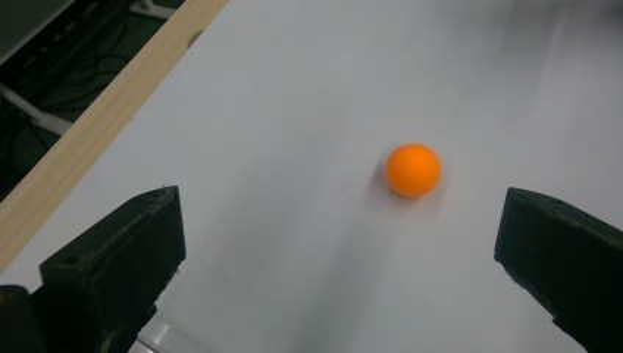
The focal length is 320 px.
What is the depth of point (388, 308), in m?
0.222
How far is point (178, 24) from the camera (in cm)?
44.6
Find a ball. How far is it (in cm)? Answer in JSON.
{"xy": [413, 169], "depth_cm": 22.7}
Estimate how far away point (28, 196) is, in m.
0.341
